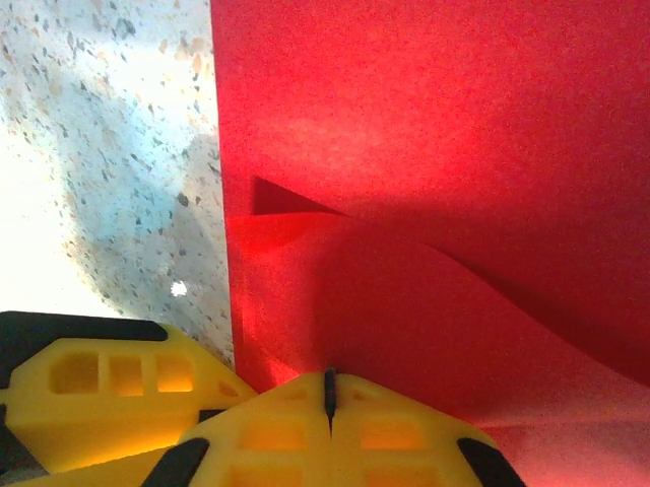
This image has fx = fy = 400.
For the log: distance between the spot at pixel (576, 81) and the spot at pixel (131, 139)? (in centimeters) Roughly 9.0 cm.
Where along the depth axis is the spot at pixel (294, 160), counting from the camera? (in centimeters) Roughly 7.2 cm.
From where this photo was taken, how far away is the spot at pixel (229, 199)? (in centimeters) Roughly 8.5 cm.
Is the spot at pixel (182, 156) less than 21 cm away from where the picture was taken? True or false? True.
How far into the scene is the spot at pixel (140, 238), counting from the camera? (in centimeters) Roughly 11.2 cm.
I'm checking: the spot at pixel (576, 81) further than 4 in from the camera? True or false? False.
